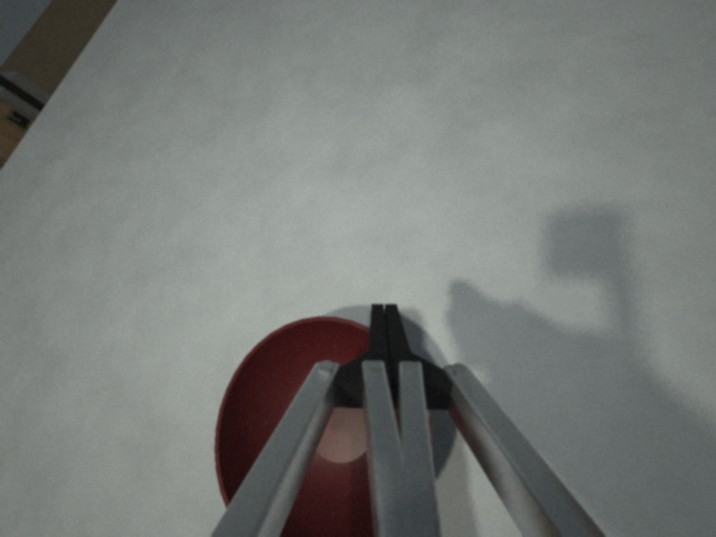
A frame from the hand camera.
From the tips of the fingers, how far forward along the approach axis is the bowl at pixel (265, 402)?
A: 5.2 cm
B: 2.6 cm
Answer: A
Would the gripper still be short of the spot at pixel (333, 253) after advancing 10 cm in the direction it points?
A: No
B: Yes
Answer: B
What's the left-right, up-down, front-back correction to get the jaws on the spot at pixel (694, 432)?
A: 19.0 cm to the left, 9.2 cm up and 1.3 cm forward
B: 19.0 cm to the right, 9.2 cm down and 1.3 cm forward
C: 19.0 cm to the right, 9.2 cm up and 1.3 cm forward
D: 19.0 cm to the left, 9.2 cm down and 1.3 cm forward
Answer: B
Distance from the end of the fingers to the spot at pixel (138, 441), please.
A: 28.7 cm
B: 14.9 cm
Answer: A
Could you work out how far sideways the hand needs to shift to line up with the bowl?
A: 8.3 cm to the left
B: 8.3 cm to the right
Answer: A
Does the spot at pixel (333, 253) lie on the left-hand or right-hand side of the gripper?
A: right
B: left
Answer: B
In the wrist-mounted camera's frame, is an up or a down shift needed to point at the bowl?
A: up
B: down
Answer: B
